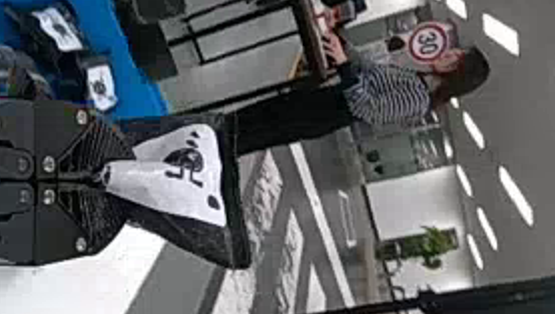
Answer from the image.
- Does the gap between the lens and the spot at pixel <149, 263> exceed 2 m?
Options: Yes | No
- No
- Estimate how far the spot at pixel <445, 127> lies from the spot at pixel <239, 309> in the physical scene.
Options: 23.4 m | 10.9 m | 2.4 m | 5.1 m
- 5.1 m
- The spot at pixel <21, 11> is how far from the camera?
Options: 0.5 m | 0.3 m
- 0.5 m
- Between the spot at pixel <211, 95> and the spot at pixel <445, 127>, what's closest to the camera?
Options: the spot at pixel <211, 95> | the spot at pixel <445, 127>
- the spot at pixel <211, 95>
